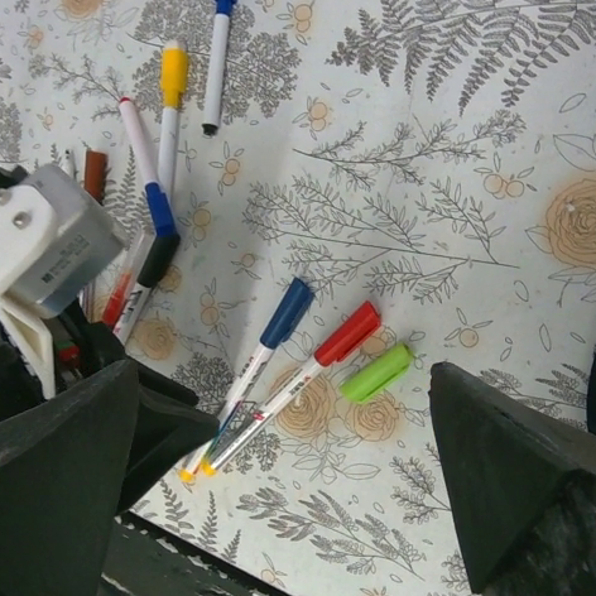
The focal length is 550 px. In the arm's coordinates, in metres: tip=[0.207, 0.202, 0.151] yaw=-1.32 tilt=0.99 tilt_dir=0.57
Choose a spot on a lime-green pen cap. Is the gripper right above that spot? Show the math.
Lime-green pen cap: at (373, 379)
Spot straight below the gripper: (404, 353)
Error right in the image ~ -0.016 m
Error up in the image ~ -0.013 m
Image right, in the arm's axes = (cos(yaw), sin(yaw)) = (cos(-1.32), sin(-1.32)) = (0.248, -0.969)
Image up, in the arm's axes = (-sin(yaw), cos(yaw)) = (0.969, 0.248)
Move = error right * image right + error up * image up = -0.016 * (0.248, -0.969) + (-0.013) * (0.969, 0.248) = (-0.017, 0.012) m
Goal = tip + move = (0.207, 0.202) + (-0.017, 0.012) = (0.190, 0.214) m
Distance to move = sqrt((-0.017)**2 + 0.012**2) = 0.021 m
Lined up (within 0.02 m)? 0.021 >= 0.02, so no
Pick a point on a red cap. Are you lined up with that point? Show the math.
Red cap: at (361, 325)
Spot straight below the gripper: (404, 353)
Error right in the image ~ -0.022 m
Error up in the image ~ 0.014 m
Image right, in the arm's axes = (cos(yaw), sin(yaw)) = (cos(-1.32), sin(-1.32)) = (0.248, -0.969)
Image up, in the arm's axes = (-sin(yaw), cos(yaw)) = (0.969, 0.248)
Move = error right * image right + error up * image up = -0.022 * (0.248, -0.969) + 0.014 * (0.969, 0.248) = (0.008, 0.025) m
Goal = tip + move = (0.207, 0.202) + (0.008, 0.025) = (0.215, 0.227) m
Distance to move = sqrt(0.008**2 + 0.025**2) = 0.026 m
Lined up (within 0.02 m)? 0.026 >= 0.02, so no
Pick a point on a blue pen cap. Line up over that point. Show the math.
Blue pen cap: at (298, 297)
Spot straight below the gripper: (404, 353)
Error right in the image ~ -0.059 m
Error up in the image ~ 0.029 m
Image right, in the arm's axes = (cos(yaw), sin(yaw)) = (cos(-1.32), sin(-1.32)) = (0.248, -0.969)
Image up, in the arm's axes = (-sin(yaw), cos(yaw)) = (0.969, 0.248)
Move = error right * image right + error up * image up = -0.059 * (0.248, -0.969) + 0.029 * (0.969, 0.248) = (0.013, 0.064) m
Goal = tip + move = (0.207, 0.202) + (0.013, 0.064) = (0.220, 0.266) m
Distance to move = sqrt(0.013**2 + 0.064**2) = 0.065 m
Lined up before moving (within 0.02 m)? 0.065 >= 0.02, so no
